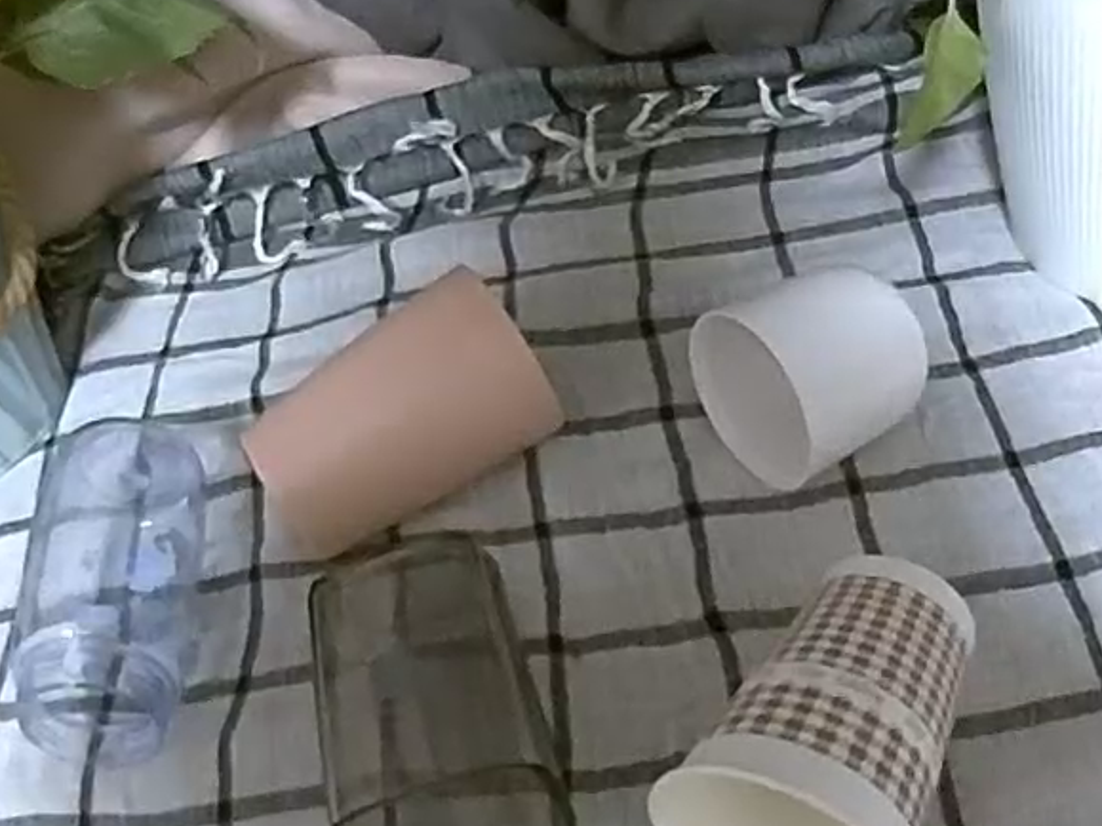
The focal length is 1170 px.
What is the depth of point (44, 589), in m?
0.439
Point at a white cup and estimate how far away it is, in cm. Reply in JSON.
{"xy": [807, 372], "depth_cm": 38.3}
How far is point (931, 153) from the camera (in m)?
0.550
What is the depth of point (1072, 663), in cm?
36.8
